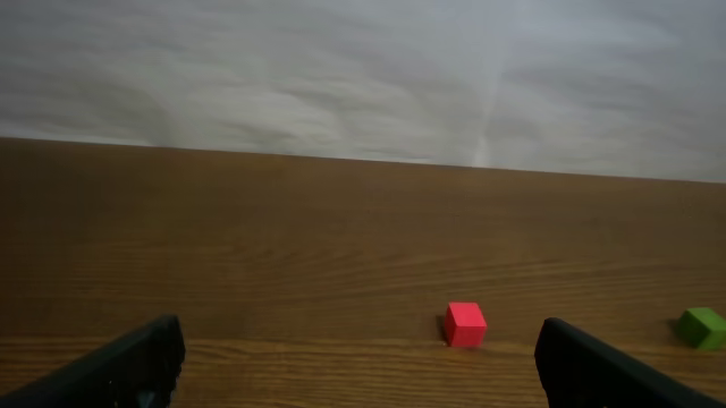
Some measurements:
With a barrier placed midway between the green cube located at (701, 324) and the red cube located at (465, 323), which side of it in the image, left or right, would the arm reach to grab the green cube located at (701, 324)?

Right

If the hand sits mid-frame, which side of it, right or left, has less room to spare because of the green cube located at (701, 324)?

Right

